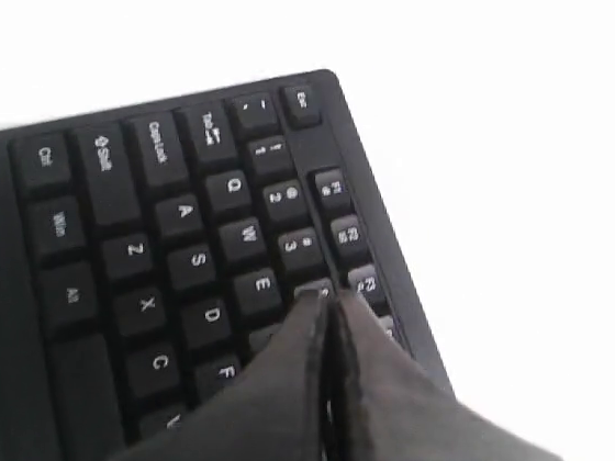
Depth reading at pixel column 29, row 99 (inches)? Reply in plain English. It's 8.3 in away.
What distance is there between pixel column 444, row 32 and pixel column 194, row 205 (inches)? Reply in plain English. Best guess: 6.1 in.
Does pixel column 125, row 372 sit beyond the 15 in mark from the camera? No
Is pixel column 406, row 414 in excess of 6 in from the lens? No
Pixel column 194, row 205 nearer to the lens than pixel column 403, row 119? Yes
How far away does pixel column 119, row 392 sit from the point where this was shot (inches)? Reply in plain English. Looks like 6.7 in.
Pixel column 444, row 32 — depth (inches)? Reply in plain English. I'd say 10.3 in.
